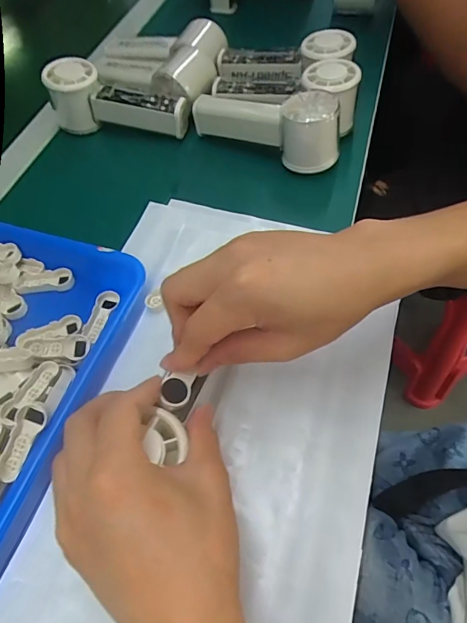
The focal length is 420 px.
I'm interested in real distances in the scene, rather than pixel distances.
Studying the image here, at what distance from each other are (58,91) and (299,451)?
42.4 centimetres

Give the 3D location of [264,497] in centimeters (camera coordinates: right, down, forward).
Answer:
(2.0, 11.7, 26.4)

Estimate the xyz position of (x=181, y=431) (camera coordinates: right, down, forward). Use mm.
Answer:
(-29, 67, 235)

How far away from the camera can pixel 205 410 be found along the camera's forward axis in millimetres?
259

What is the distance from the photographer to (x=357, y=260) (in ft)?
0.750

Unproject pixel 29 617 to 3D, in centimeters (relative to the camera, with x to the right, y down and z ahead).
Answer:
(-11.5, 17.2, 23.7)

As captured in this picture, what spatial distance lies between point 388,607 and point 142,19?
3.549ft

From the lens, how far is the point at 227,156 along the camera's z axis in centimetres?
46.1

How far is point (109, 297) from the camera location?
352 millimetres

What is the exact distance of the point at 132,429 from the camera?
20.1cm

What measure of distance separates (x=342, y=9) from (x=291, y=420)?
1.960ft

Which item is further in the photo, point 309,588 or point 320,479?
point 320,479

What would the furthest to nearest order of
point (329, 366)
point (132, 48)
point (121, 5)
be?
point (121, 5) > point (132, 48) > point (329, 366)

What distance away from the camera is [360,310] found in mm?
228

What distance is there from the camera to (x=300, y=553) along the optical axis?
0.814 ft

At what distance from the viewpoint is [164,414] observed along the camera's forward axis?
0.240 meters

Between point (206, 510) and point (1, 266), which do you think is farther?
point (1, 266)

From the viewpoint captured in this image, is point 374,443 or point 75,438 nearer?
point 75,438

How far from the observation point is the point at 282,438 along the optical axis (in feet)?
0.932

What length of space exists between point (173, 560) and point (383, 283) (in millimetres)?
170

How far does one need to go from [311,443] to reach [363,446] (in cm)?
3.4

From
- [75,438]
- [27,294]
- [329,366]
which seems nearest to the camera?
[75,438]

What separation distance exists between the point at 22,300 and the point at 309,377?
0.243 m
